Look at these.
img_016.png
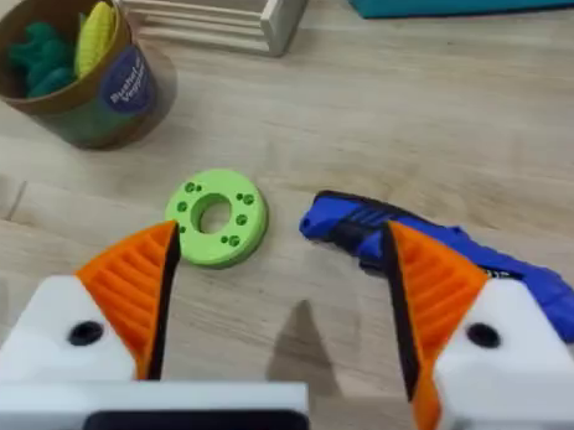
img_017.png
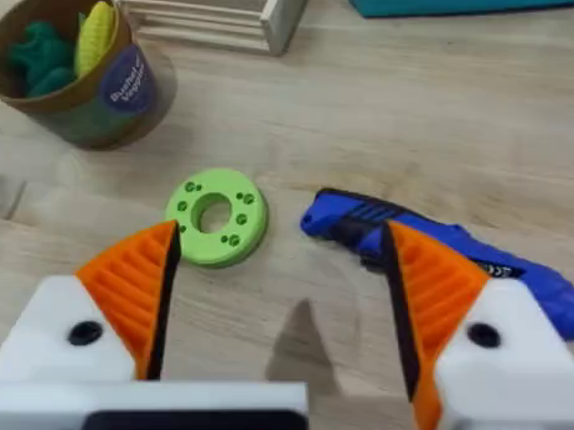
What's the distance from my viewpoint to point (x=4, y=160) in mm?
483 mm

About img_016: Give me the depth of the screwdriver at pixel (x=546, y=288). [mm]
273 mm

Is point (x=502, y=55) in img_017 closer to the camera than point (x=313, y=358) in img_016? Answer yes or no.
No

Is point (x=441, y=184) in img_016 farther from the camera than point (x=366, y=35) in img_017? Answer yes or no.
No

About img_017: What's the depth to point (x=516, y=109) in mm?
393 mm

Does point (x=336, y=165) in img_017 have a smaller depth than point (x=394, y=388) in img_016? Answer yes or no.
No

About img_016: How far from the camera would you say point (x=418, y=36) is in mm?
442 mm

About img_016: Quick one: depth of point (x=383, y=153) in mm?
401 mm

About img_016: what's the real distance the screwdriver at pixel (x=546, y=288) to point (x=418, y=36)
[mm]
277 mm

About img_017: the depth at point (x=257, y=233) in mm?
379 mm

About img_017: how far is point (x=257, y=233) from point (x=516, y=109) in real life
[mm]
246 mm

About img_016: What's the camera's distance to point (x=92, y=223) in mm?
431 mm

